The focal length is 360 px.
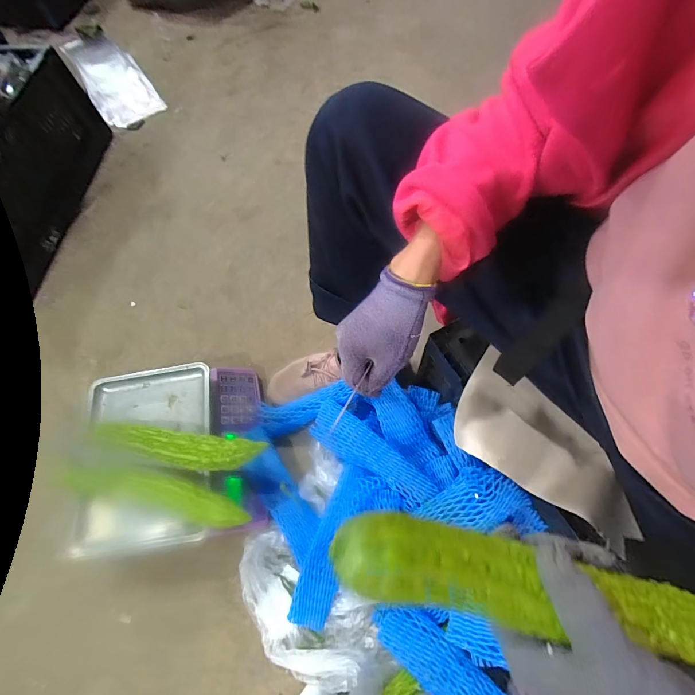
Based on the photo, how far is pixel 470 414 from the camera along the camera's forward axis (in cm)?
44.5

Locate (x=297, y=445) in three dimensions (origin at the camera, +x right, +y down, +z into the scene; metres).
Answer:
(-0.090, 0.178, 0.660)

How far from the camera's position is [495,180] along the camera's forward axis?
30.2cm

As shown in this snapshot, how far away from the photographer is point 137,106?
99.5 centimetres

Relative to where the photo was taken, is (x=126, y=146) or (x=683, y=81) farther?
(x=126, y=146)

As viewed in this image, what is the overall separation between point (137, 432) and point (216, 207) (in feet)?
1.87

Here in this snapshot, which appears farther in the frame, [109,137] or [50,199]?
[109,137]

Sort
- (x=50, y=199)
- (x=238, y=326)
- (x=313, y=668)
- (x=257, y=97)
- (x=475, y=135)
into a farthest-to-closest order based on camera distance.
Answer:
1. (x=257, y=97)
2. (x=50, y=199)
3. (x=238, y=326)
4. (x=313, y=668)
5. (x=475, y=135)

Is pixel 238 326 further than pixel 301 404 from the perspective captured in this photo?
Yes

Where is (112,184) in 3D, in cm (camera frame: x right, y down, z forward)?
(-60.2, -41.6, 92.9)

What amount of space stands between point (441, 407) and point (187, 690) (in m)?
0.57

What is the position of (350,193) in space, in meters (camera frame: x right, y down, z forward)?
(0.003, -0.150, 0.353)

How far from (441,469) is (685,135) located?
443mm

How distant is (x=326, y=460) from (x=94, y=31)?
4.733 ft

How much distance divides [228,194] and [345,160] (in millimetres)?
655

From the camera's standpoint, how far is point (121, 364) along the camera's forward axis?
729mm

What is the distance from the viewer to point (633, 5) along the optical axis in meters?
0.16

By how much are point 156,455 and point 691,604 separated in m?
0.58

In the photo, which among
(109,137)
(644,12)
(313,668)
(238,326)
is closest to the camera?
(644,12)

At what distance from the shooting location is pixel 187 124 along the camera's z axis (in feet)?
3.25

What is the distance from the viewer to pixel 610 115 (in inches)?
7.78

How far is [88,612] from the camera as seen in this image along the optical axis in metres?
0.57

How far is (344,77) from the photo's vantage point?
1.24 metres
